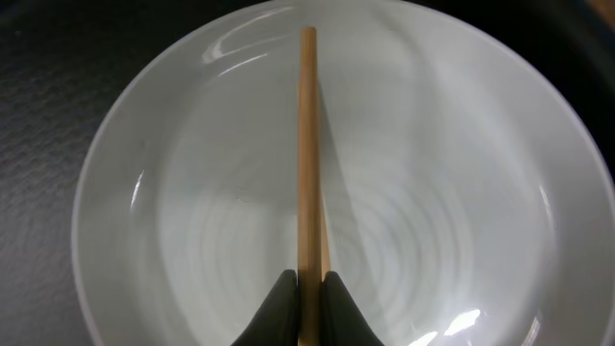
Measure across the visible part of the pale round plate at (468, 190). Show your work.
Real size: about 16.9 cm
Opposite edges: (82, 172), (606, 172)
Size in the image = 606 - 82 = 524 px
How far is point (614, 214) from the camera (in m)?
0.09
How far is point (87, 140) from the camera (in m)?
0.13
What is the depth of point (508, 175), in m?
0.11
